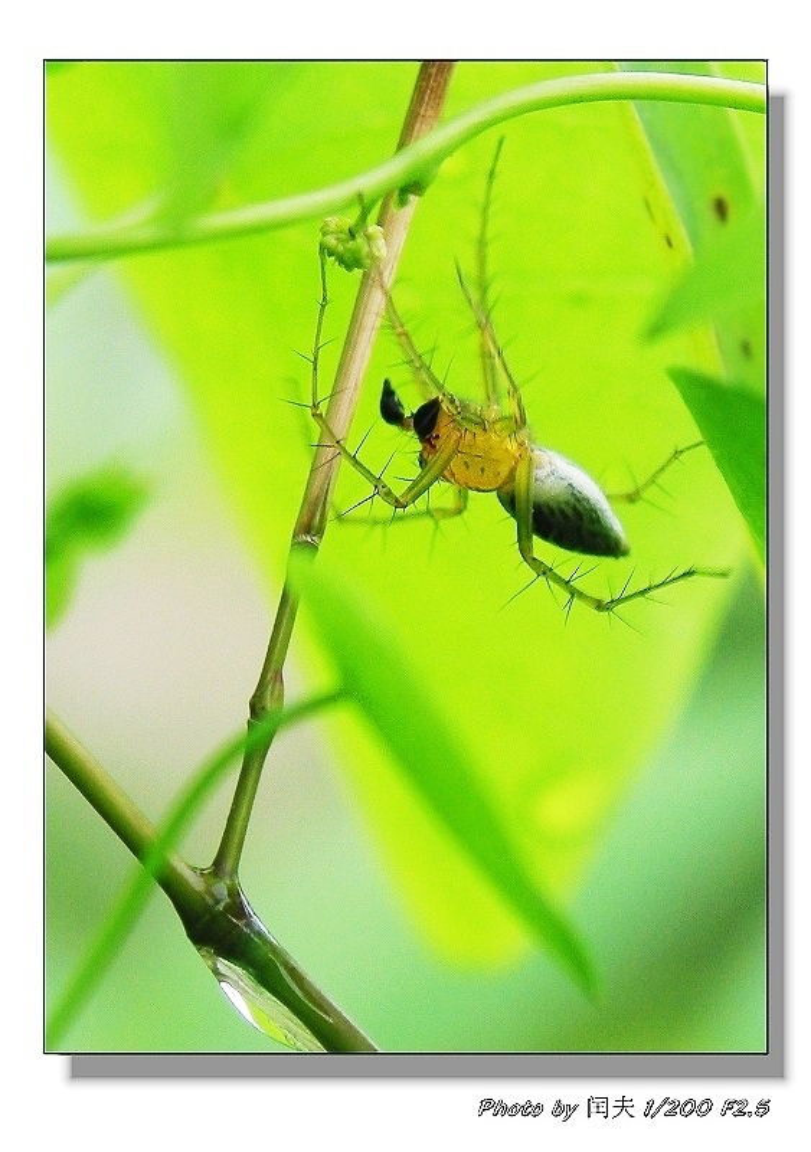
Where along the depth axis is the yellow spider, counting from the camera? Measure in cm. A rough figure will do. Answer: Estimated at 7 cm.
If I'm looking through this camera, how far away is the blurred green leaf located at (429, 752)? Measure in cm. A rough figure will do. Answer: 6 cm, roughly.
